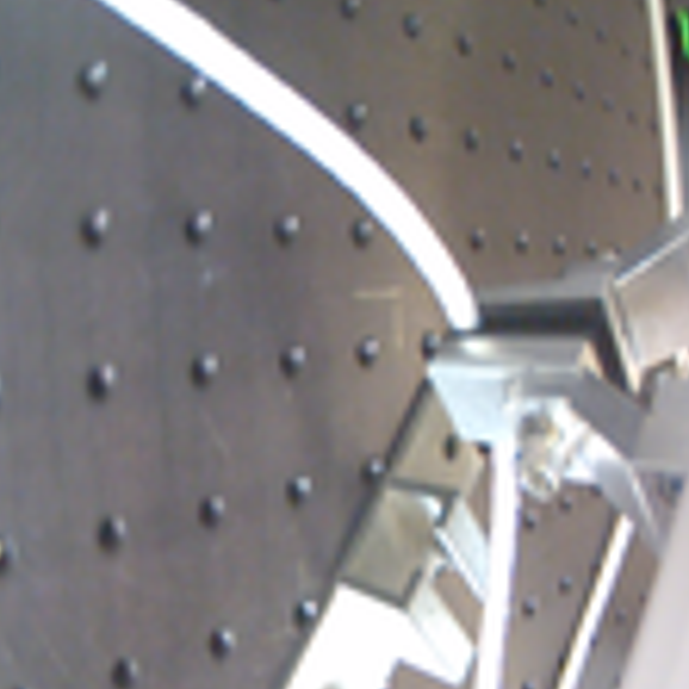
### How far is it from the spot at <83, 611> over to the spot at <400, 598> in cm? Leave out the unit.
7.3

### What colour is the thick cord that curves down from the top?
White

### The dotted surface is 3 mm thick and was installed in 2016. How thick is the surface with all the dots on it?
The dotted surface is 3 mm thick.

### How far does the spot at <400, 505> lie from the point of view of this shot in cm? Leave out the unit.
17.6

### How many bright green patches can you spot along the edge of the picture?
Just one

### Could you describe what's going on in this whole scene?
A dark grey-brown surface covered with rows of small dark dots fills most of the view. A thick white cord curves down from the top towards a cluster of shiny metal parts on the right, with more thin pale strands below and at the upper right. The picture is rather blurry, and some of the metal pieces at the bottom are brightly lit.

